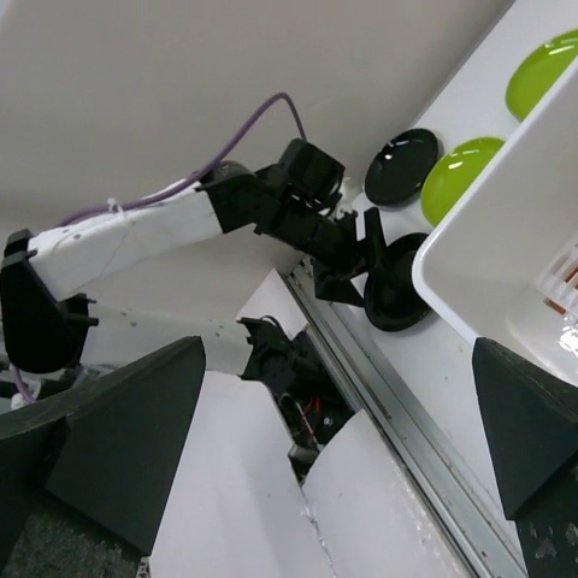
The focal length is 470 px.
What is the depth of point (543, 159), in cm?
45.8
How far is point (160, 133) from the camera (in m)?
0.739
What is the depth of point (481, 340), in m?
0.144
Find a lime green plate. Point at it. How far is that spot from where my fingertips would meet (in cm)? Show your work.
Where the fingertips would meet: pixel (336, 346), depth ≈ 14.9 cm
Lime green plate: pixel (549, 60), depth ≈ 67.0 cm
Ahead = object depth − fingertip depth = 67.0 − 14.9 = 52.1 cm
Right of the fingertips ≈ 28.5 cm
Down from the fingertips ≈ -34.1 cm
Distance = √(ahead² + right² + down²) = √(52.1² + 28.5² + (-34.1)²) = 68.5 cm
